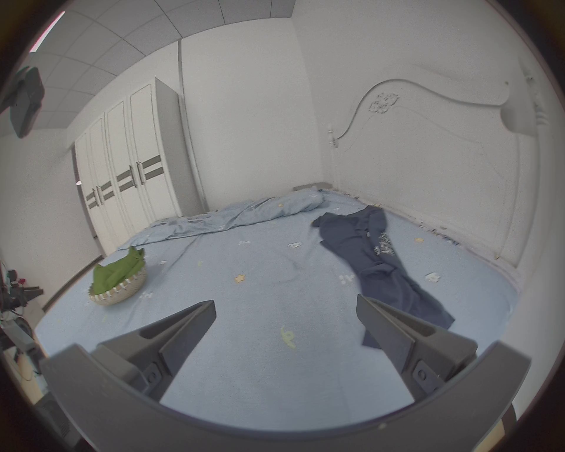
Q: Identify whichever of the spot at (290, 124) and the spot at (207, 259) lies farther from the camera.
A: spot at (290, 124)
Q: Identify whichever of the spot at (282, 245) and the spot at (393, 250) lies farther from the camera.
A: spot at (282, 245)
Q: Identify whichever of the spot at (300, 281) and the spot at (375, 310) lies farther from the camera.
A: spot at (300, 281)
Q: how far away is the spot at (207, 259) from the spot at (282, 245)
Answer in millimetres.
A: 307
